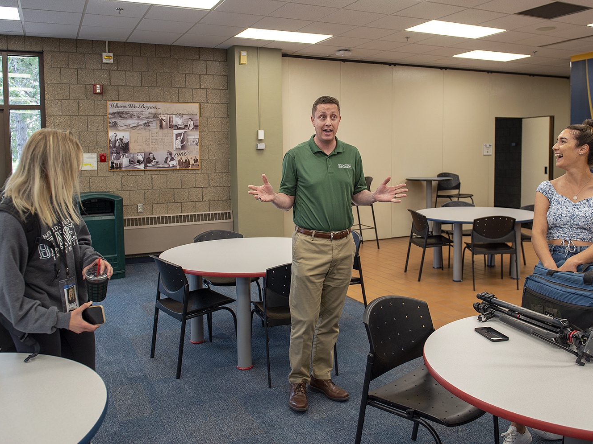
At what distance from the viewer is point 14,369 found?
1554mm

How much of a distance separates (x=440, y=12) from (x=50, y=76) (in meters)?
5.03

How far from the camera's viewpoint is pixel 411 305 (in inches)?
88.1

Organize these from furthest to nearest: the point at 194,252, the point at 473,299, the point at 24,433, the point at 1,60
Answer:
the point at 1,60
the point at 473,299
the point at 194,252
the point at 24,433

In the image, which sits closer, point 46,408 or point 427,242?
point 46,408

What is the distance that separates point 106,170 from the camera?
6.68 m

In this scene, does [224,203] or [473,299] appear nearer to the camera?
[473,299]

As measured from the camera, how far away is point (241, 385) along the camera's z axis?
3.16m

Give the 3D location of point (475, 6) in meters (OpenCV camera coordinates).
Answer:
(2.02, -2.42, 5.31)

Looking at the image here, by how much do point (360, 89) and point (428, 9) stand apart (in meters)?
2.94

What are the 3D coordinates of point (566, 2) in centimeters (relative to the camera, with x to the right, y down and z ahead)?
(298, -243, 522)

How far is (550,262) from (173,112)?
19.2 ft

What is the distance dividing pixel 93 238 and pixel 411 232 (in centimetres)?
404

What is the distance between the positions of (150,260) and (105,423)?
15.4ft

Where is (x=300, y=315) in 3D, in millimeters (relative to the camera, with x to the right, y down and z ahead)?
(22, 553, 2779)

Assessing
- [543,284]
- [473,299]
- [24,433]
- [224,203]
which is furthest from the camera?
[224,203]

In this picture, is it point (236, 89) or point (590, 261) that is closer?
point (590, 261)

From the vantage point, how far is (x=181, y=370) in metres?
3.34

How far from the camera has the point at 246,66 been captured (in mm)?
7080

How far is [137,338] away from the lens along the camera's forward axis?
4.04 metres

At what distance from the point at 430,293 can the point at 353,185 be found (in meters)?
2.84

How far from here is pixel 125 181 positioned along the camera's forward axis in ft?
22.3

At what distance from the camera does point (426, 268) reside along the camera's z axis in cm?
648
